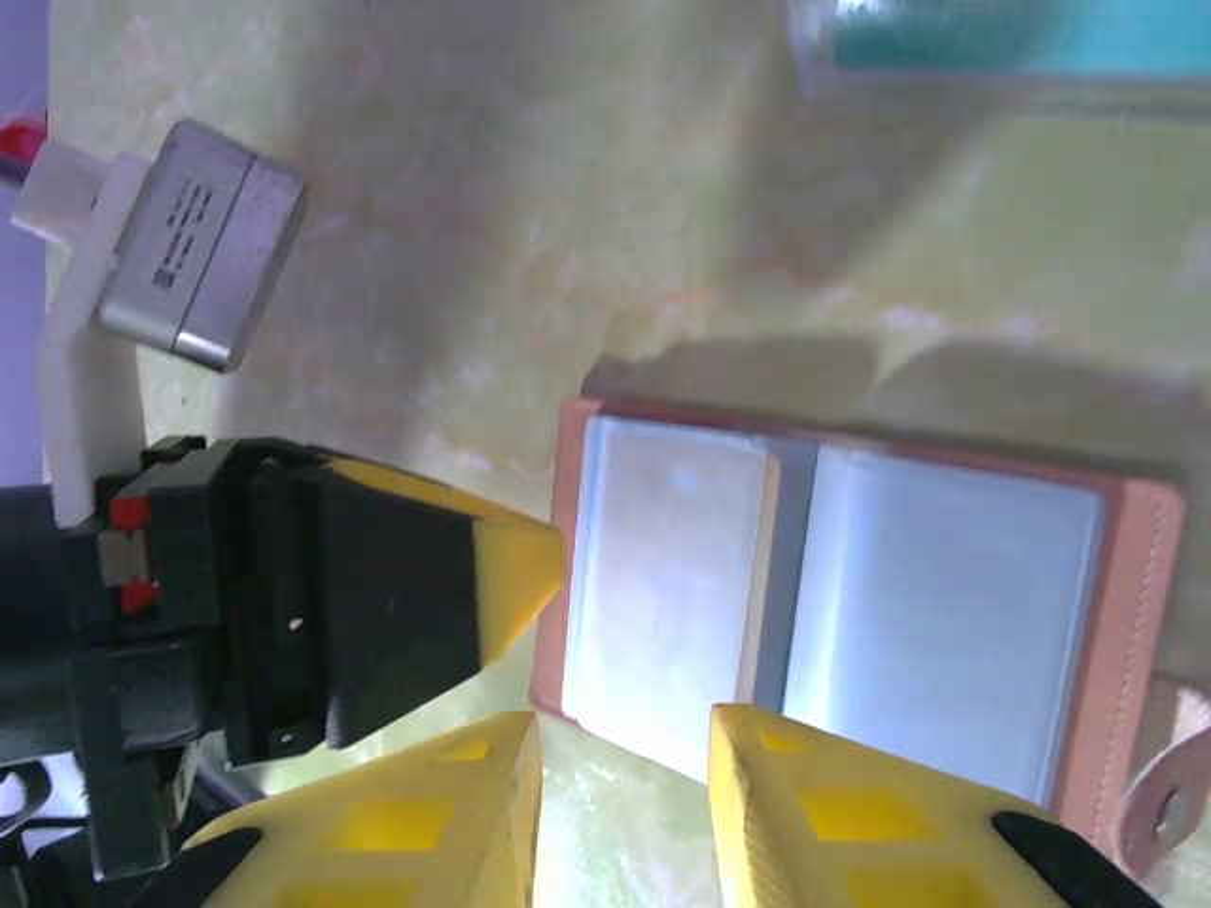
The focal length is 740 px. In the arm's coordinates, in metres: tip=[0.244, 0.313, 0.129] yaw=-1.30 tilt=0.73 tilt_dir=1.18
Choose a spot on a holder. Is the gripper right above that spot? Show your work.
Holder: at (1022, 34)
Going straight down, the gripper lands at: (870, 598)
Offset right in the image ~ 0.035 m
Offset up in the image ~ 0.121 m
Image right, in the arm's axes = (cos(yaw), sin(yaw)) = (cos(-1.30), sin(-1.30)) = (0.267, -0.964)
Image up, in the arm's axes = (-sin(yaw), cos(yaw)) = (0.964, 0.267)
Move = offset right * image right + offset up * image up = 0.035 * (0.267, -0.964) + 0.121 * (0.964, 0.267) = (0.126, -0.001) m
Goal = tip + move = (0.244, 0.313) + (0.126, -0.001) = (0.370, 0.312) m
Length of the move = sqrt(0.126**2 + (-0.001)**2) = 0.126 m
Lined up (within 0.02 m)? 0.126 >= 0.02, so no
